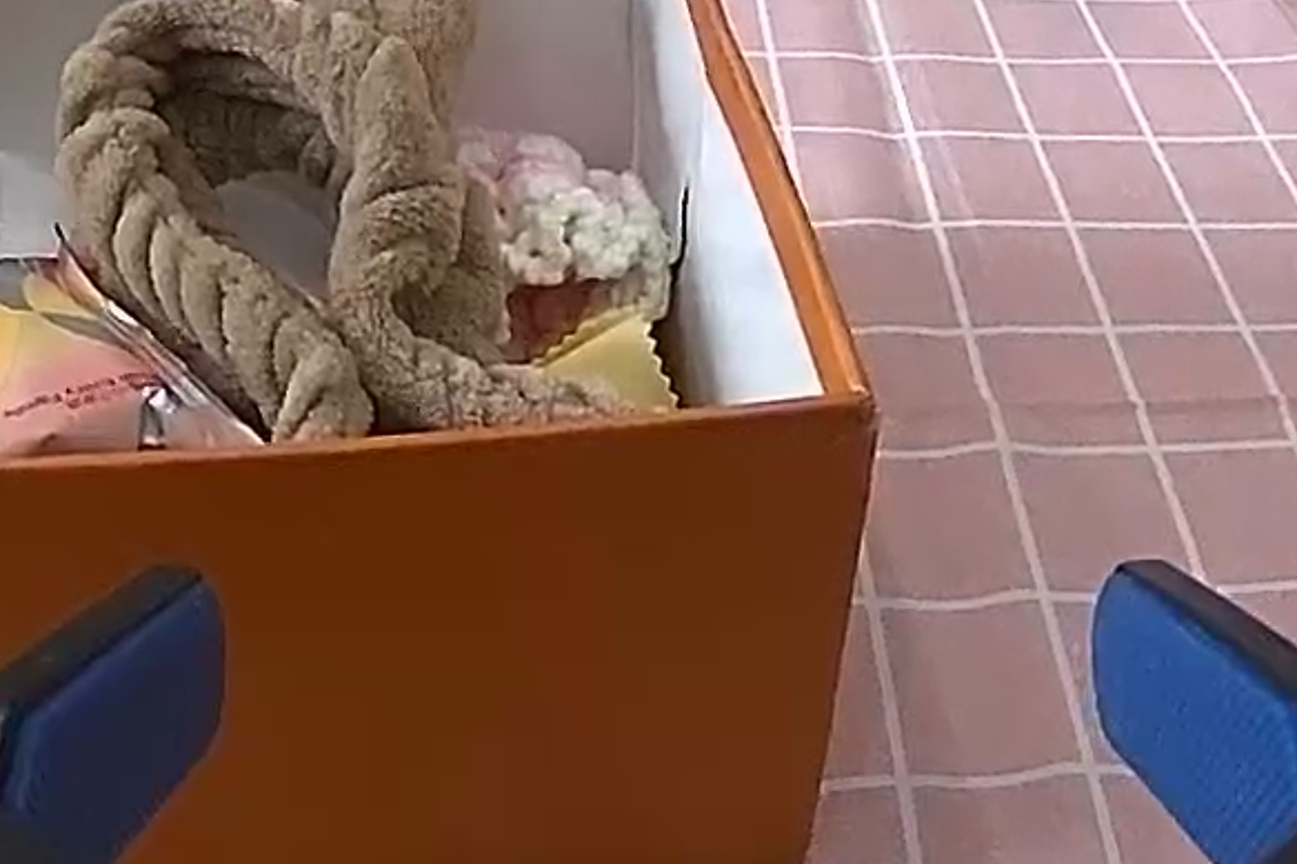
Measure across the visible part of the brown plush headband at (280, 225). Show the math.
True size ≈ 8.4 cm
Edges: (94, 285), (475, 164)
Apparent size = √((475 − 94)² + (285 − 164)²) = 400 px
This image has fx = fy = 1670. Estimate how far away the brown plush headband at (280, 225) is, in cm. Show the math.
Depth = focal length × true size / apparent size = 1670 × 8.4 / 400 = 35.1 cm
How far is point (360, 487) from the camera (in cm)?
21.9
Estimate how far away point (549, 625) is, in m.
0.240
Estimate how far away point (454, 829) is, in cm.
26.7
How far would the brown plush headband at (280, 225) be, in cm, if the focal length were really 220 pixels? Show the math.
Depth = focal length × true size / apparent size = 220 × 8.4 / 400 = 4.6 cm
